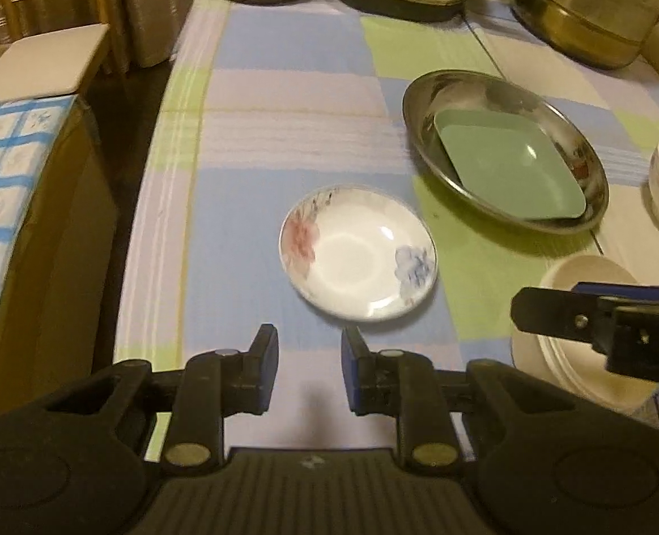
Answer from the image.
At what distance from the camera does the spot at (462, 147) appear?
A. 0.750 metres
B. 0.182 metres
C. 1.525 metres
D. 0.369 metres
D
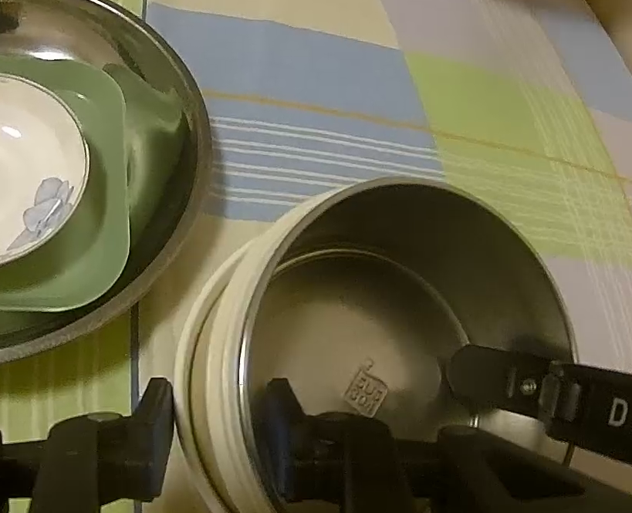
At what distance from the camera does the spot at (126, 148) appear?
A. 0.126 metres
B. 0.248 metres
B
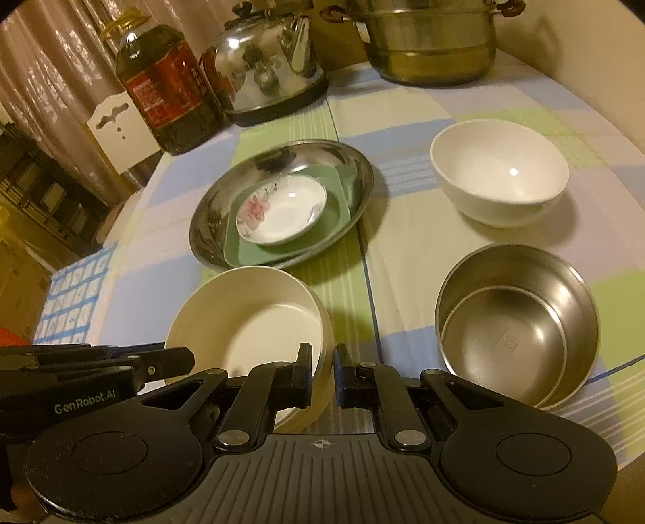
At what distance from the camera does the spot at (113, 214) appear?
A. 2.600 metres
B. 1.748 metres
B
